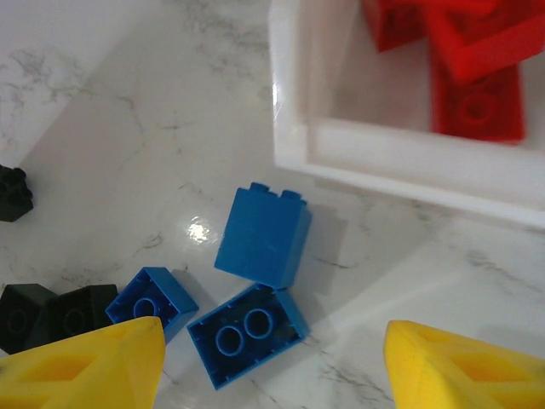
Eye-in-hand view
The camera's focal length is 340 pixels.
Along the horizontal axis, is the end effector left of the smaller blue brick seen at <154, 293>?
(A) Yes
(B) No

B

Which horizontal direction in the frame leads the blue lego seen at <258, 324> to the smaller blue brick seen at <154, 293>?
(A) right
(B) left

B

